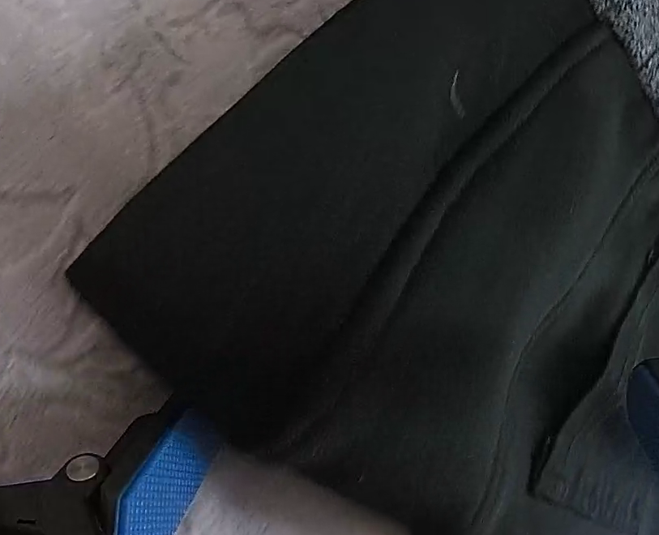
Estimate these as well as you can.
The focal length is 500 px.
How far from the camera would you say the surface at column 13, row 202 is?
7.7 cm.
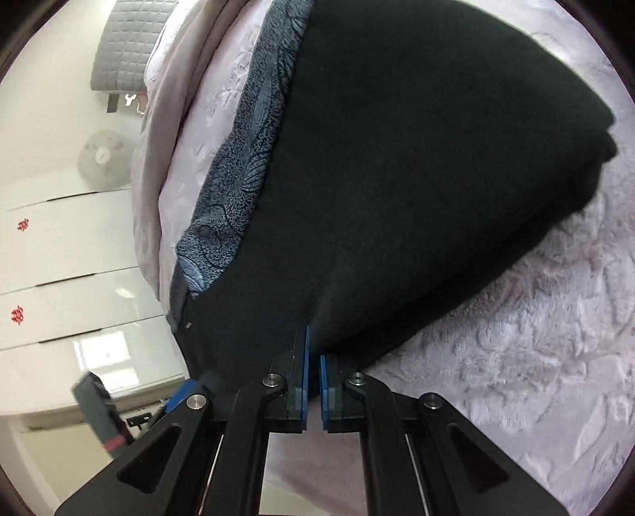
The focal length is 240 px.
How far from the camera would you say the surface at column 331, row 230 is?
12.1 cm.
